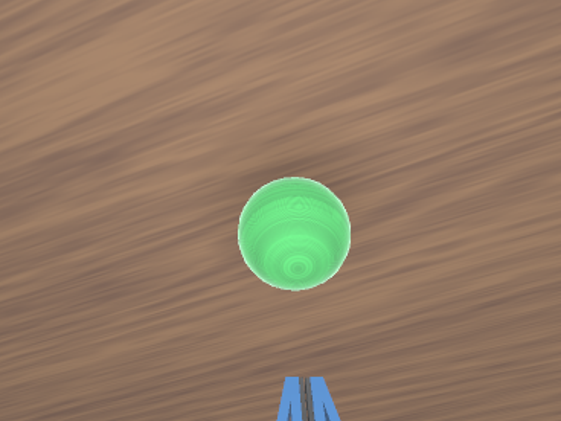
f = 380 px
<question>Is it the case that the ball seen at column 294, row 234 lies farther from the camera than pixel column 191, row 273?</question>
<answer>No.</answer>
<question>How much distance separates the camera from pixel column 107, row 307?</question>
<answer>0.251 m.</answer>
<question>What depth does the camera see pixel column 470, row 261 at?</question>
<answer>0.242 m.</answer>
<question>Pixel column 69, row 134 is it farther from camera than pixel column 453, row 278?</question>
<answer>No.</answer>
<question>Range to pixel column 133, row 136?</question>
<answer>0.193 m.</answer>
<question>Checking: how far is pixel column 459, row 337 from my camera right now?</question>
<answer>0.276 m.</answer>
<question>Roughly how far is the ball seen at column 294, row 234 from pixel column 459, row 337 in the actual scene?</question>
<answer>0.182 m.</answer>
